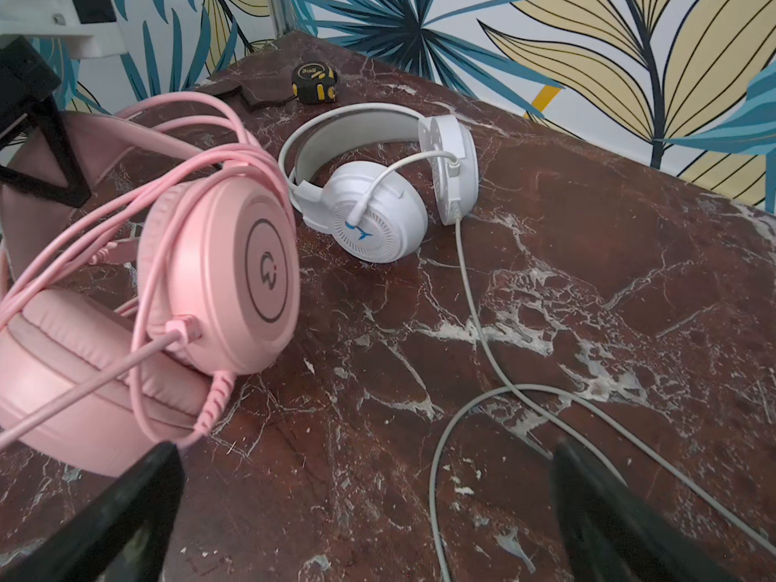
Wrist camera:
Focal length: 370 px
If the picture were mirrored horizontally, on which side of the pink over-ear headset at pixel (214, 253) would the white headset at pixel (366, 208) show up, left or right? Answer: Left.
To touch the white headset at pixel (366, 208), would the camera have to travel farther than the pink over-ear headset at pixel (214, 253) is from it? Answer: Yes.
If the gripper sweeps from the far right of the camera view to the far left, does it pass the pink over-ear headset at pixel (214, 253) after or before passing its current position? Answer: After.
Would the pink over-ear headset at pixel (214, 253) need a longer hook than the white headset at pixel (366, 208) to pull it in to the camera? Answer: No.
